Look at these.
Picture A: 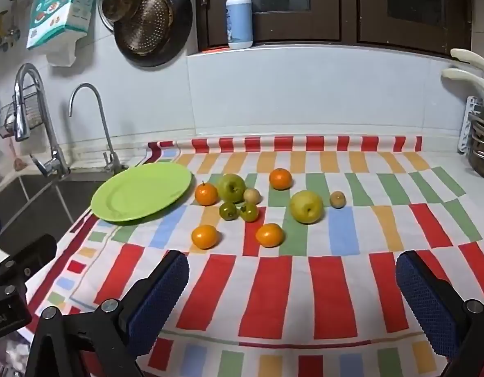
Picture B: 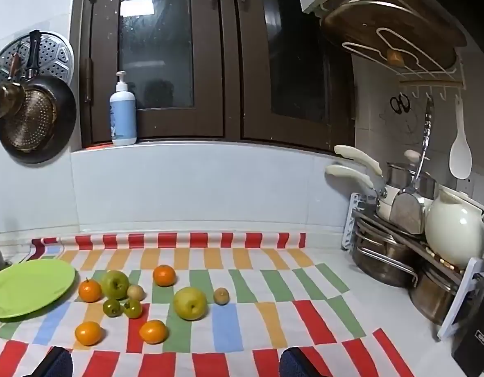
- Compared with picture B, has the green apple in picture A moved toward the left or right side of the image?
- right
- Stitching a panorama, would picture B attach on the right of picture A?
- yes
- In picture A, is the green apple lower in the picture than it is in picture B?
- no
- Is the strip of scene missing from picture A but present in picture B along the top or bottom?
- top
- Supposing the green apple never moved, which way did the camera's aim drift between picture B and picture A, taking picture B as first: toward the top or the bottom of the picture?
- the bottom
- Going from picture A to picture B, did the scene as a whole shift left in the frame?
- yes
